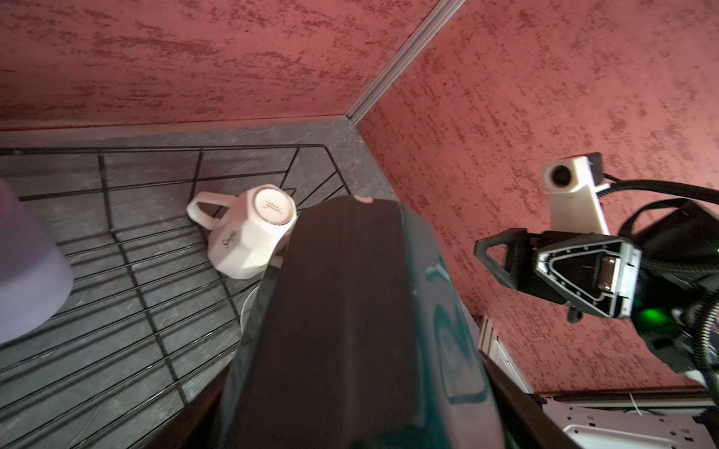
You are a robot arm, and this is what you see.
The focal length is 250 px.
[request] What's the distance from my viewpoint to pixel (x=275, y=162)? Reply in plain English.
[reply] The camera is 50.0 cm from pixel (x=275, y=162).
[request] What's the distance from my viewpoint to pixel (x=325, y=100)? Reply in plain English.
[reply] The camera is 65.2 cm from pixel (x=325, y=100).
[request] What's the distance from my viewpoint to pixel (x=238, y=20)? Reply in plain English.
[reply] The camera is 32.8 cm from pixel (x=238, y=20).
